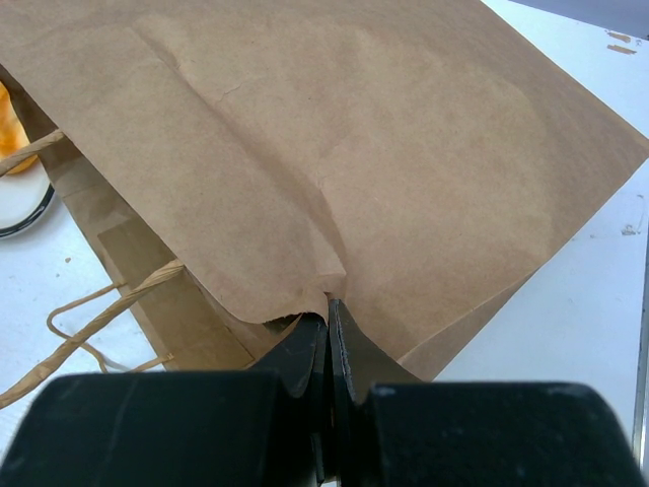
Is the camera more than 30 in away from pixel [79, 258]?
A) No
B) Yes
A) No
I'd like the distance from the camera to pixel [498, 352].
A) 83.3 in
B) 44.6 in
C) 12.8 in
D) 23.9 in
C) 12.8 in
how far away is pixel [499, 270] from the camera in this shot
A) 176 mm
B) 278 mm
A) 176 mm
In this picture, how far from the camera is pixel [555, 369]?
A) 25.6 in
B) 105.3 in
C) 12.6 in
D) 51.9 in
C) 12.6 in
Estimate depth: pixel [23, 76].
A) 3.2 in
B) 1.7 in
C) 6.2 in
C) 6.2 in
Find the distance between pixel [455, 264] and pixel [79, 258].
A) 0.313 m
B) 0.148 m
A) 0.313 m
